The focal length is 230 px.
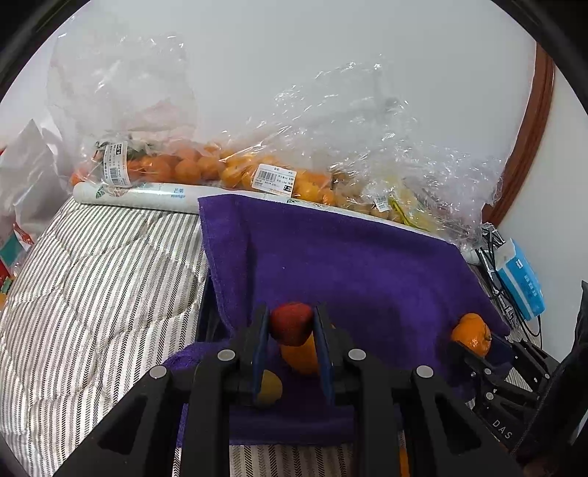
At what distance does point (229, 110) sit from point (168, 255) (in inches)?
9.39

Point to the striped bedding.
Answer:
[92,279]

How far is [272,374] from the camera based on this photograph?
126mm

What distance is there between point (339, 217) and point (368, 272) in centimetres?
7.0

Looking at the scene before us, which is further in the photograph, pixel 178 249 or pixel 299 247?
pixel 299 247

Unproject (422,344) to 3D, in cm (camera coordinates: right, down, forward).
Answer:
(13.1, 9.0, 18.5)

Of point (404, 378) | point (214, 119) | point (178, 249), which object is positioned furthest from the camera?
point (214, 119)

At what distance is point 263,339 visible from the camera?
3.55 inches

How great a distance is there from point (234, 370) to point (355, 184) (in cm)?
30.1

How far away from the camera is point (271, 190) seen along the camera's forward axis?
0.285 metres

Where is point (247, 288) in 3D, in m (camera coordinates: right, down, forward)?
(-0.035, 0.027, 0.178)

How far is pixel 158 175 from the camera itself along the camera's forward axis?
0.780ft

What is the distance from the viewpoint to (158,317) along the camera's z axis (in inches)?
6.04

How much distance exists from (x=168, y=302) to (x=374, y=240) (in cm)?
23.2

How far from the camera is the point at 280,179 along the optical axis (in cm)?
28.5

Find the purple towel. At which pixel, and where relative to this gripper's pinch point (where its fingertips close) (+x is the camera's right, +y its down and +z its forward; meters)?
(349, 264), offset (0.065, -0.024, 0.111)

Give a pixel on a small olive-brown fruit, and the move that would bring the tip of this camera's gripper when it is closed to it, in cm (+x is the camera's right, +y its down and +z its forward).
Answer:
(269, 388), offset (-1.2, 4.5, -1.3)

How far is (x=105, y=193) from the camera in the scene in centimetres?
20.2

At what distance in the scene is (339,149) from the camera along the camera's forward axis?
0.304m

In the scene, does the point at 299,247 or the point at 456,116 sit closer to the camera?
the point at 299,247

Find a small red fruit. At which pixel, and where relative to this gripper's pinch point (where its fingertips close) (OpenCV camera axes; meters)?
(292,323), offset (0.001, -0.001, -0.023)
